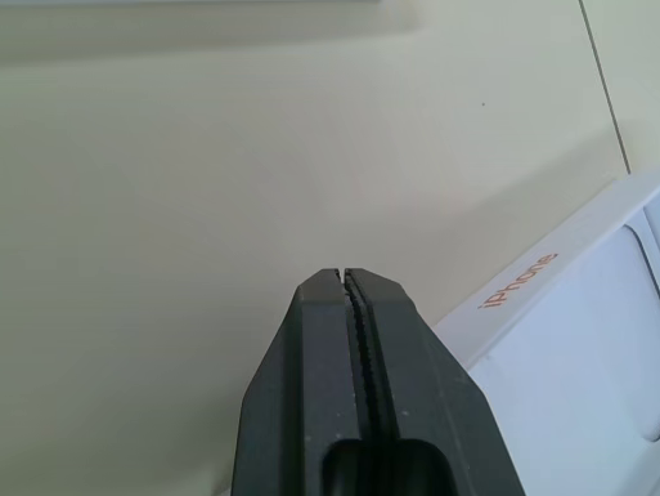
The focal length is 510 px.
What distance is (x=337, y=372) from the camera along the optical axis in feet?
0.210

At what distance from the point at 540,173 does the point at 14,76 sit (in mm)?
167

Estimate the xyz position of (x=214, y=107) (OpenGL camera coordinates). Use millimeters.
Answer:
(-28, 33, -120)

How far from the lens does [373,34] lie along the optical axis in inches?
5.98

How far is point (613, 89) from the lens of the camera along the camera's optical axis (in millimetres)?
233

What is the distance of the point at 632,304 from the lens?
0.191 m

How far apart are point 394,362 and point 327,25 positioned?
0.109m

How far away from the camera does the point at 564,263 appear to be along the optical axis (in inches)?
5.88

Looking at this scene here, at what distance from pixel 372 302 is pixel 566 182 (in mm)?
150

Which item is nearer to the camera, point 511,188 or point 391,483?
point 391,483

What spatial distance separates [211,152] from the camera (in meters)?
0.118

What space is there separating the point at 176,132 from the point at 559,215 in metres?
0.139

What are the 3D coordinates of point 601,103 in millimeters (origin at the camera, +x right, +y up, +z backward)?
(117, 62, -226)

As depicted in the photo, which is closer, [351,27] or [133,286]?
[133,286]

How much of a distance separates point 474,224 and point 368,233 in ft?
0.134

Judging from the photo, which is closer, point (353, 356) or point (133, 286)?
point (353, 356)

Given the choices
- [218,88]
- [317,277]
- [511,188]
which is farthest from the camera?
[511,188]

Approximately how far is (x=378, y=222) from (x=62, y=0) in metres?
0.091

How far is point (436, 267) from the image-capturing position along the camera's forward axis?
146mm

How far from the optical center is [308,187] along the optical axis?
0.429ft

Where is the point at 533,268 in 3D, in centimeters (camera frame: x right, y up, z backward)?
(6.0, -0.6, -15.5)

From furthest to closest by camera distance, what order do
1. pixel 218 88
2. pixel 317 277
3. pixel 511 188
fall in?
pixel 511 188 > pixel 218 88 > pixel 317 277

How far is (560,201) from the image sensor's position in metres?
0.190
